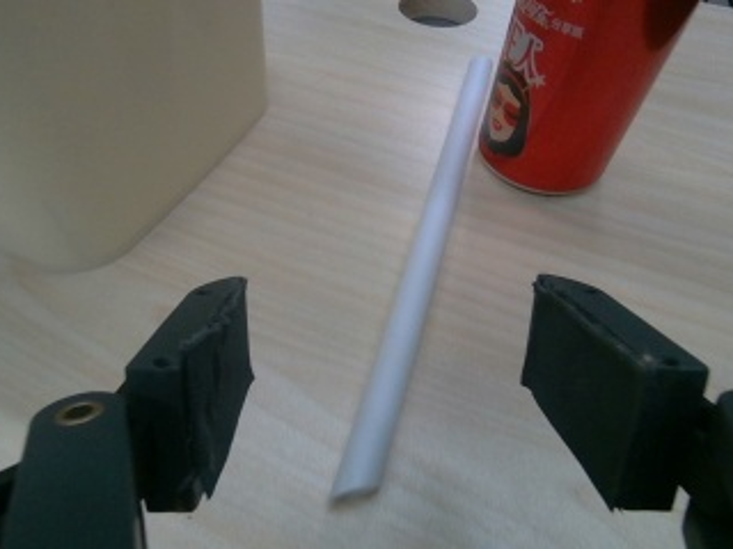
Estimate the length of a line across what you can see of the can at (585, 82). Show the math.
Physical size ~ 5.6 cm
Opposite edges: (506, 38), (638, 111)
Apparent size = sqrt((638 - 506)**2 + (111 - 38)**2) = 151 px
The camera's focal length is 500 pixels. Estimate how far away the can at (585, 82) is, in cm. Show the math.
Distance = focal length * physical size / apparent size = 500 * 5.6 / 151 = 18.5 cm
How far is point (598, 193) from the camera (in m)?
0.217
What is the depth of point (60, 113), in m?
0.143
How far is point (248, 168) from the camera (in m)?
0.223
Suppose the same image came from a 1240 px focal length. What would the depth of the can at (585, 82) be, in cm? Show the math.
Distance = focal length * physical size / apparent size = 1240 * 5.6 / 151 = 46.0 cm
